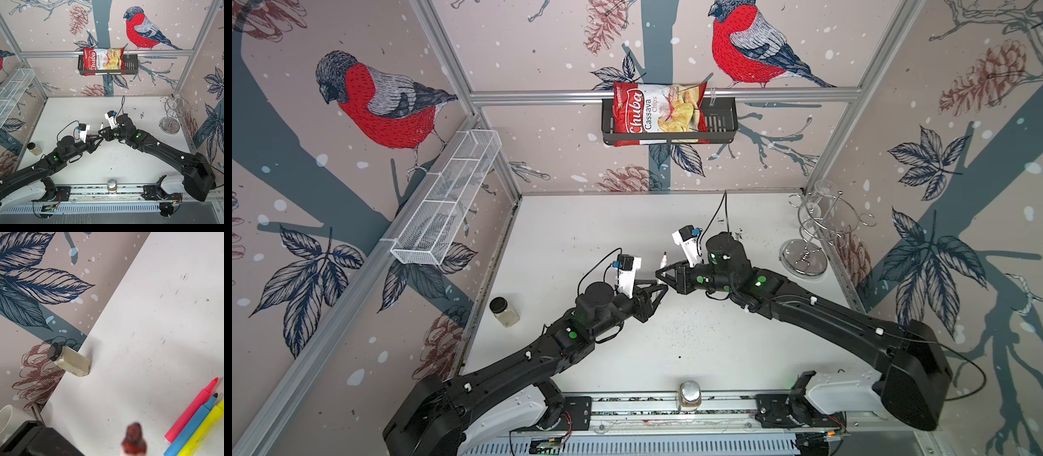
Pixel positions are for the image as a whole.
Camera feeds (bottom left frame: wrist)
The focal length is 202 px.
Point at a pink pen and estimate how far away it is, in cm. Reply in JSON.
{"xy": [192, 410], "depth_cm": 30.9}
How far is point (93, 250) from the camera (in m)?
0.608
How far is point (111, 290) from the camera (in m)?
0.685
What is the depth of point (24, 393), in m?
0.644
